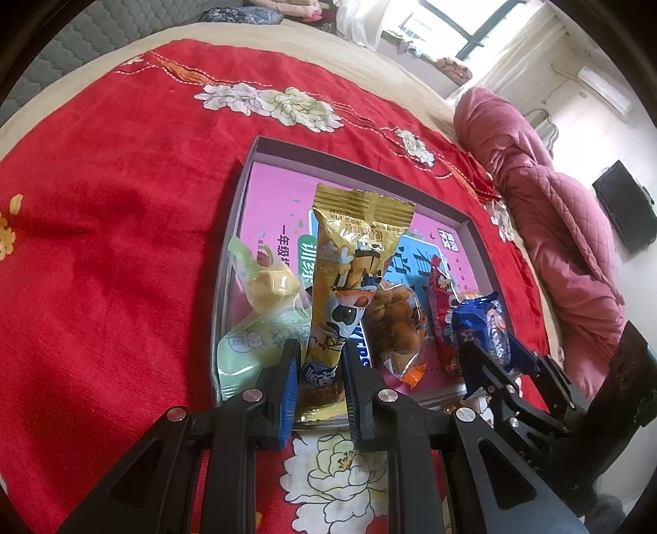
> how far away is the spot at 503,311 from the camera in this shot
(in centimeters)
16.7 cm
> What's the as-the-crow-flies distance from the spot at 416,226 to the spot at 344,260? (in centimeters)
23.9 cm
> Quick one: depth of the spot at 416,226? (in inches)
11.1 in
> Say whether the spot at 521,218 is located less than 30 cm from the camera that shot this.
no
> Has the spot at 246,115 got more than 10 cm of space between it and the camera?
yes
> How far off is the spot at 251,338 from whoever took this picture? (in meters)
0.119 m
